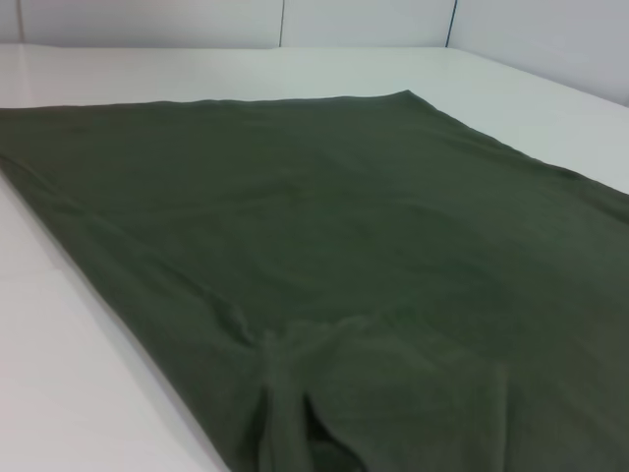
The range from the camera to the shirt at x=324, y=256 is 399 millimeters.
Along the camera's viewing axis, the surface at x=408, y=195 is 510 millimeters out.
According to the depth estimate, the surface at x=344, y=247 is 414 millimeters from the camera.
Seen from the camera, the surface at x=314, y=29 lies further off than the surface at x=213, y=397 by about 744 millimeters.
